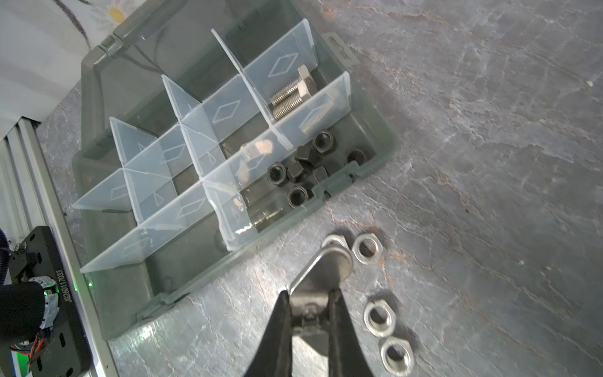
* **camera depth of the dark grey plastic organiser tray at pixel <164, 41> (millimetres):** 317
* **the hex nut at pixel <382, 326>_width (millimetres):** 24
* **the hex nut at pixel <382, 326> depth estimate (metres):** 0.17
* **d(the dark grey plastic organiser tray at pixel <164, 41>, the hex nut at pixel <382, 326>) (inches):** 17
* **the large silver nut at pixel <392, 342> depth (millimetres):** 163
